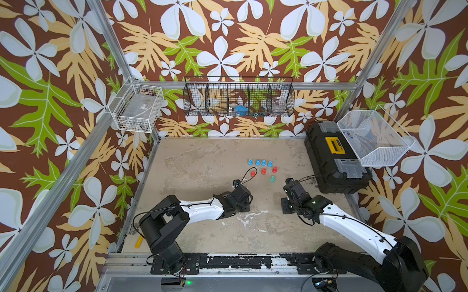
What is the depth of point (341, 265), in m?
0.591
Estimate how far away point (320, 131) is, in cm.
102.3
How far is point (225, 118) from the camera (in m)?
1.153
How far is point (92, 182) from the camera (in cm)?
67.7
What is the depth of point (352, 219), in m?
0.512
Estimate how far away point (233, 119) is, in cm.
115.7
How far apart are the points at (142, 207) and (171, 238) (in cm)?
56.0
